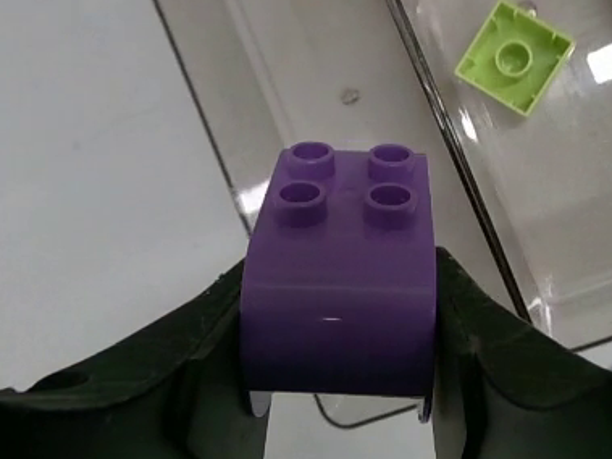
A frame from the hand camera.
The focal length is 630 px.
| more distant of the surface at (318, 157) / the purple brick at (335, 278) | the surface at (318, 157) |
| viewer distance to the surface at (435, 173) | 257 mm |
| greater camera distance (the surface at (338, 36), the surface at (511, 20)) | the surface at (338, 36) |
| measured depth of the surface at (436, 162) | 256 mm |
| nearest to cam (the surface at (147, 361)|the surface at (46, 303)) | the surface at (147, 361) |
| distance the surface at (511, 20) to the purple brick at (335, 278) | 159 mm |
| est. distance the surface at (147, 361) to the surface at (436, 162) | 191 mm |
